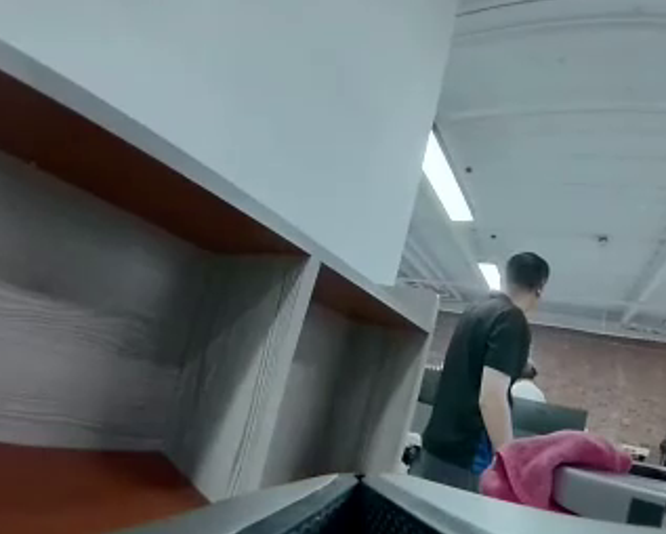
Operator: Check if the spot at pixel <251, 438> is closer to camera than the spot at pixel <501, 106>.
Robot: yes
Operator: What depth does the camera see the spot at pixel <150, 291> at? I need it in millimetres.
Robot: 269 millimeters
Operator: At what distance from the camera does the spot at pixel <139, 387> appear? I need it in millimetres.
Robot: 254 millimeters
